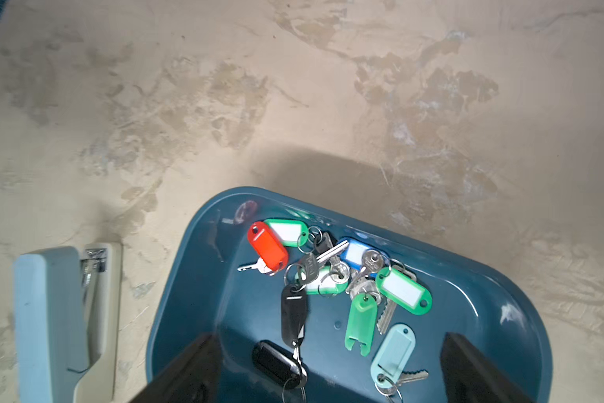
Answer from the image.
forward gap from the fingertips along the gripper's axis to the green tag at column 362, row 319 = 98 millimeters
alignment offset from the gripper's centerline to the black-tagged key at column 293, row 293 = 34 millimeters left and 87 millimeters down
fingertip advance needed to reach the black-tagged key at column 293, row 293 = 114 millimeters
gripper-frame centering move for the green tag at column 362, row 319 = 26 millimeters right and 98 millimeters down
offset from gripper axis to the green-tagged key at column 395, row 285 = 53 millimeters right and 69 millimeters down
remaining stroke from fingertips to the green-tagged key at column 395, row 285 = 105 millimeters
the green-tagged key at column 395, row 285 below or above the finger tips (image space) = above
